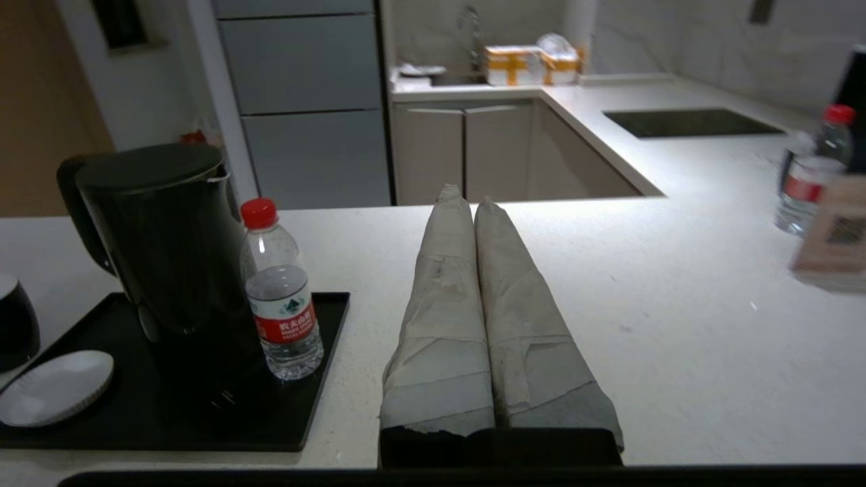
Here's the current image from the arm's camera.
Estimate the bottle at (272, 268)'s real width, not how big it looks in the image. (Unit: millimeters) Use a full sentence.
The bottle at (272, 268) measures 61mm across.
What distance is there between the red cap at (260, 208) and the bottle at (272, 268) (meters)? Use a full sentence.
The red cap at (260, 208) and the bottle at (272, 268) sit about 0.061m from each other.
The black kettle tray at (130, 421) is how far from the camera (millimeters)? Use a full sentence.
From the lens, the black kettle tray at (130, 421) is about 453mm away.
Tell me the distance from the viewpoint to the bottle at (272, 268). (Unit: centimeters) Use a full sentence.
Along the camera's viewing axis, the bottle at (272, 268) is 43.1cm out.
